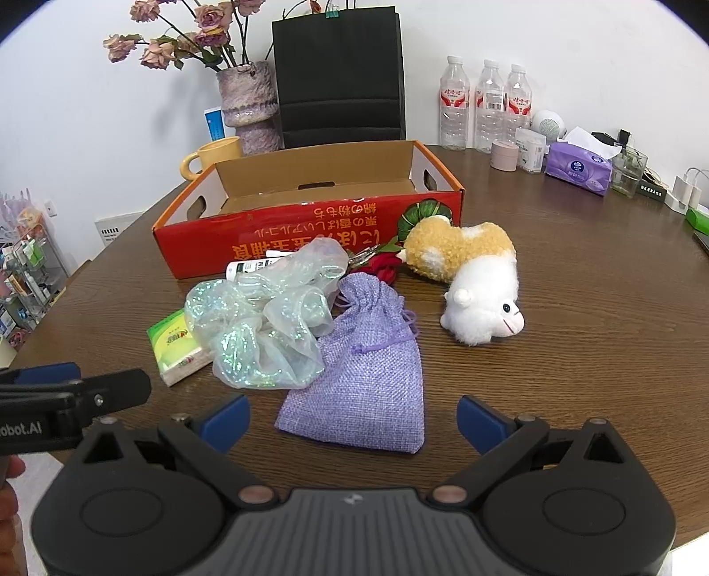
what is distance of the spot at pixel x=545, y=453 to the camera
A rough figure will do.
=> ~8 cm
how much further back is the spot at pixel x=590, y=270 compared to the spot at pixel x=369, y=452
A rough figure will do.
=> ~12 cm
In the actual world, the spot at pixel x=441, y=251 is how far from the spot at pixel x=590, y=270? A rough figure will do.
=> ~21 cm
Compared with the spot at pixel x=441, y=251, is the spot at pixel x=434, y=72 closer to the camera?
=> No
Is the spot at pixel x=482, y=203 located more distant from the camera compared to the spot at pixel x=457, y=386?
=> Yes
